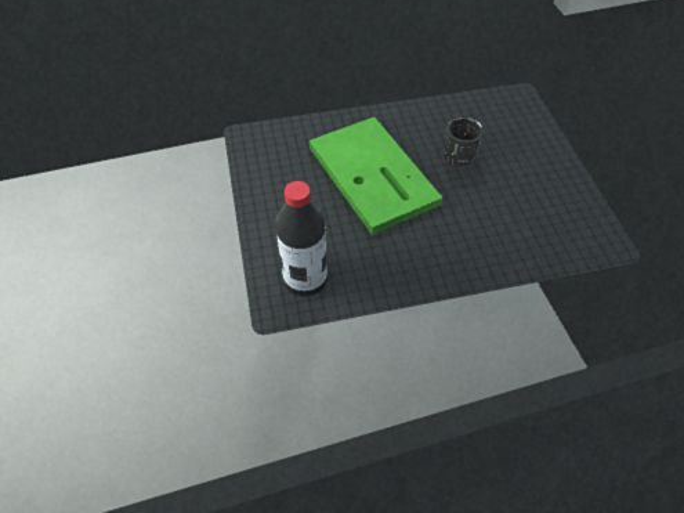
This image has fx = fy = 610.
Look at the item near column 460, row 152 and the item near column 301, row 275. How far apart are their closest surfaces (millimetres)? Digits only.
291
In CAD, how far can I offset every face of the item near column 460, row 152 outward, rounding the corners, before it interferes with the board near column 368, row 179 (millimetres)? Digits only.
60
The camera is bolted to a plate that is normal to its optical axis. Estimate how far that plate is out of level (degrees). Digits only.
36
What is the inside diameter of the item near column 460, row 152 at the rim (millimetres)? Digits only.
51
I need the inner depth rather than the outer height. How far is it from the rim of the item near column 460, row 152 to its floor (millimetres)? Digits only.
51
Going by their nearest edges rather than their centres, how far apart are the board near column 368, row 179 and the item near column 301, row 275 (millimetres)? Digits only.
93
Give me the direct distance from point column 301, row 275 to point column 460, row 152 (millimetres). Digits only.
350
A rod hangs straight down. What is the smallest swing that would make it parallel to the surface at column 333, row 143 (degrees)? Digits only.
90
